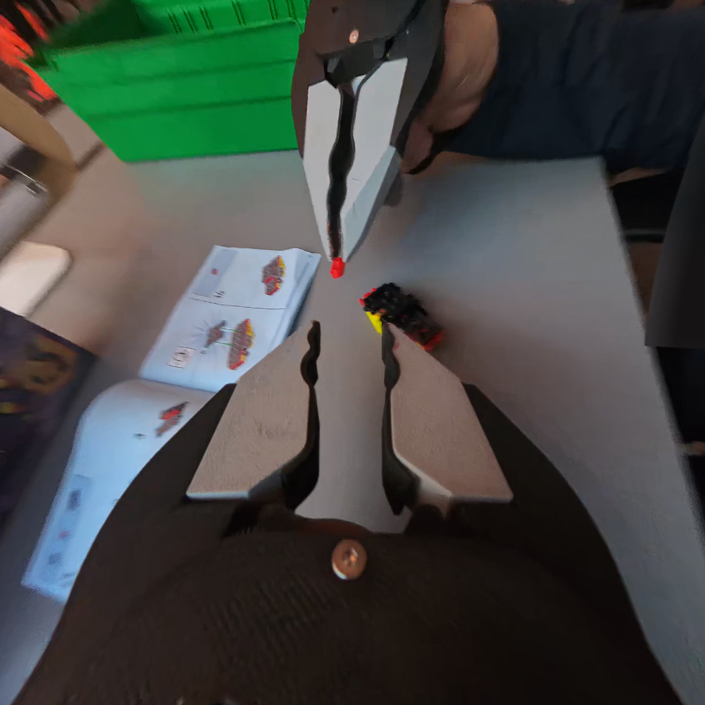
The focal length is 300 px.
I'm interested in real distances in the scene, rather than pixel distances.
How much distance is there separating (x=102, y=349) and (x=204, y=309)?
0.09 meters

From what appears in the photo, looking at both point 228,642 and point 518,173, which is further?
point 518,173

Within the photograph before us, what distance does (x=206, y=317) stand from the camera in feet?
0.77

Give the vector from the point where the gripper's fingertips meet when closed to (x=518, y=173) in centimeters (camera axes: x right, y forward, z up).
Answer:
(14.9, 11.3, 14.6)

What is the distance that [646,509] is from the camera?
0.14m

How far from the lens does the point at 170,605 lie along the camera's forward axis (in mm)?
45

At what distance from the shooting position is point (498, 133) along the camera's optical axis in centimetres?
25.2

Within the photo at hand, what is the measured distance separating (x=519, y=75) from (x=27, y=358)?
0.40 meters

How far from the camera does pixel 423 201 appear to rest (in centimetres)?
26.6

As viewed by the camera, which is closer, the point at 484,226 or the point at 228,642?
the point at 228,642

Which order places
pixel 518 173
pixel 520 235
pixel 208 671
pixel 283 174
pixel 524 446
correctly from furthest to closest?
1. pixel 283 174
2. pixel 518 173
3. pixel 520 235
4. pixel 524 446
5. pixel 208 671

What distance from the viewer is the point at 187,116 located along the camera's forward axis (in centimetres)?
31.1

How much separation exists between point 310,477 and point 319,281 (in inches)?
7.35

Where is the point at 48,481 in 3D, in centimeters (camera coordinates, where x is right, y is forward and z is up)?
(-20.0, 19.4, -8.5)

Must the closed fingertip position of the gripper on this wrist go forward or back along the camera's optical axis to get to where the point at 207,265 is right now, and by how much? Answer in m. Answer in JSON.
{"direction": "forward", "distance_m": 0.112}

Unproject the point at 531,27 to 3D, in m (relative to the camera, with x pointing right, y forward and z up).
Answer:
(0.127, 0.210, 0.231)

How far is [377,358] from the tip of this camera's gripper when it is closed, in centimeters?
5.4

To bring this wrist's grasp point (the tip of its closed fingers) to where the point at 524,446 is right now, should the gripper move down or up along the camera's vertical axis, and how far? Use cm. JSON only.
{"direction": "down", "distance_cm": 3.8}

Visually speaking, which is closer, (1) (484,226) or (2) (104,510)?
(2) (104,510)

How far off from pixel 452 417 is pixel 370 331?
5.25 inches

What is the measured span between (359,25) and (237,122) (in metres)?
0.21

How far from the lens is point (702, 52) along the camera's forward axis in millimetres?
213

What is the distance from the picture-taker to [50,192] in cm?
24.7

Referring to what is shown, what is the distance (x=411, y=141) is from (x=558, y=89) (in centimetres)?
12.8

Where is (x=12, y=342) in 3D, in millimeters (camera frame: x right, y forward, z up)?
(-210, 183, 6)

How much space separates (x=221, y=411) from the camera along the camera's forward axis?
0.08 meters

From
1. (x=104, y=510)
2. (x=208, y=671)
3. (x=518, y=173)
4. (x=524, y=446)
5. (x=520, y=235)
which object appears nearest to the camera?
(x=208, y=671)
